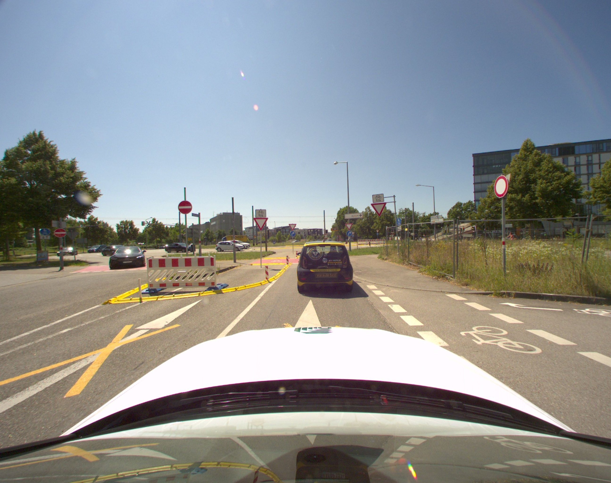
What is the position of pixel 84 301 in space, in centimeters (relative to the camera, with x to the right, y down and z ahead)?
(-620, 168, 628)

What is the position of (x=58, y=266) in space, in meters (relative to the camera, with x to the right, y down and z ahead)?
(-20.41, 2.11, 18.55)

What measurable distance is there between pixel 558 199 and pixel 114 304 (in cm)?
4406

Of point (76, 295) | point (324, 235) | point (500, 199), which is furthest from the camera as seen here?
point (324, 235)

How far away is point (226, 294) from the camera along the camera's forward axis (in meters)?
6.51

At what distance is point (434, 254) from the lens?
1001 cm

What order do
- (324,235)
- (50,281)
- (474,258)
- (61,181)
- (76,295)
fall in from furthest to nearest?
(324,235)
(61,181)
(50,281)
(474,258)
(76,295)

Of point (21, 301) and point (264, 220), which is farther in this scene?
point (264, 220)

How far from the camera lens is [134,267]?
15.6 meters

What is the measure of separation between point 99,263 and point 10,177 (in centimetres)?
1074

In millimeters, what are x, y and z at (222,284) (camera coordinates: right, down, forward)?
(-2838, 1440, 7462)

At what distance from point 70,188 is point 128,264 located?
13366 mm

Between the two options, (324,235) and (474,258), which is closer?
(474,258)

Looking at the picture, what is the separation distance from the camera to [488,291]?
610cm

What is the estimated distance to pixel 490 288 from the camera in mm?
6124

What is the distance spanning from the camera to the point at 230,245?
3325 centimetres

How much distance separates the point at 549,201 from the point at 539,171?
5020 millimetres

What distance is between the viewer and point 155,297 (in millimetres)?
6524

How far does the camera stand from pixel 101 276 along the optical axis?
11297mm

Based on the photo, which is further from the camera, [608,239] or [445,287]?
[608,239]

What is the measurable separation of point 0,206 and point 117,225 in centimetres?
5864

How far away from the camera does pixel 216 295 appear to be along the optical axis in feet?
20.8

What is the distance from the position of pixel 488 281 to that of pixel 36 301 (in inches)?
504
